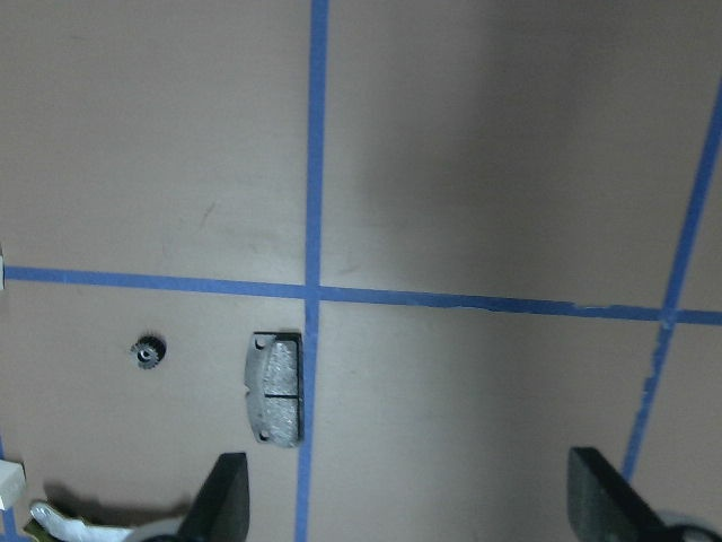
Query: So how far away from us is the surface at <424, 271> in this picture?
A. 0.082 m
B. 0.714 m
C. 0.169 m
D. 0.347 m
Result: D. 0.347 m
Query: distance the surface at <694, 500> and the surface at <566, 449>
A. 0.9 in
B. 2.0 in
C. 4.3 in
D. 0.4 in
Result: C. 4.3 in
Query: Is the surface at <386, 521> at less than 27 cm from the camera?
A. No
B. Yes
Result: A. No
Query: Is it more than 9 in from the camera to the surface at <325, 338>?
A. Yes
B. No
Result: A. Yes
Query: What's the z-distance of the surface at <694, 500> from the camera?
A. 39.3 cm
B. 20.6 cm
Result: A. 39.3 cm
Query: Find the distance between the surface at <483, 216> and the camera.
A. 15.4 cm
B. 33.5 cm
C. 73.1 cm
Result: B. 33.5 cm
